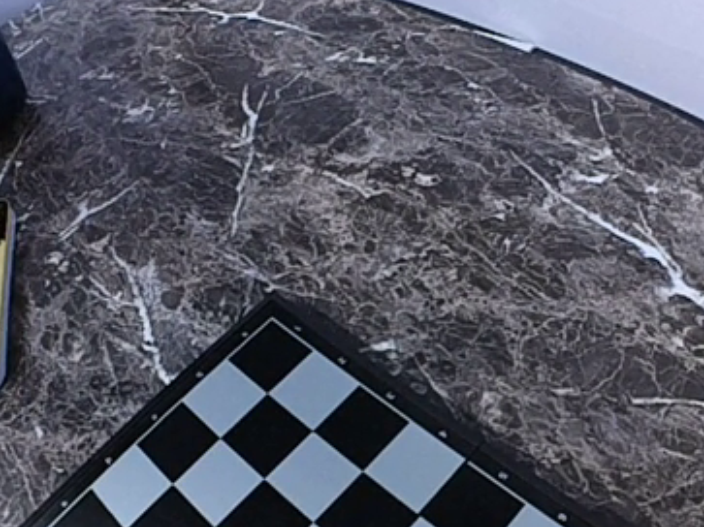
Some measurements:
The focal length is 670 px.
The camera is separated from the point at 158,70 by 58 centimeters.
The point at 551,400 sits 31 centimeters from the camera.
The camera's distance to the point at 652,57 comes out to 45 centimeters.
Checking the point at 82,361 against the point at 313,57, the one with less depth is the point at 82,361.
The Euclidean distance from the point at 652,57 to the point at 82,361 measures 45 centimeters.
